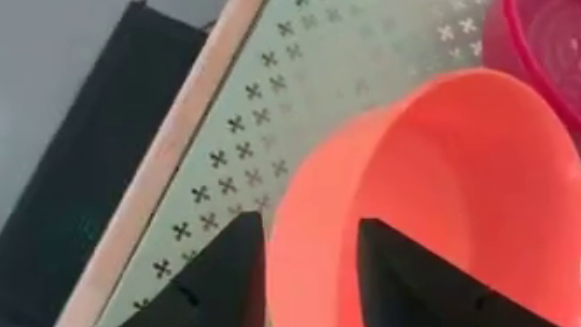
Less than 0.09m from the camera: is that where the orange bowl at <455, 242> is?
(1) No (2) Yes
(1) No
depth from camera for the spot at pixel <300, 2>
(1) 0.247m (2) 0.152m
(1) 0.247m
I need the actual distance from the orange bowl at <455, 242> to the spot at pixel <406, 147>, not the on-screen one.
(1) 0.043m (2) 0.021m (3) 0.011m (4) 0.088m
(1) 0.043m
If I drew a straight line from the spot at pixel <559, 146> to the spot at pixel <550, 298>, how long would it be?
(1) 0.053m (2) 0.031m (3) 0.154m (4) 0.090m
(1) 0.053m
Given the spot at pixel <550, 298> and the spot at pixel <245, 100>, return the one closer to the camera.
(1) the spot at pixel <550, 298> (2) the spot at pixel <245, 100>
(1) the spot at pixel <550, 298>
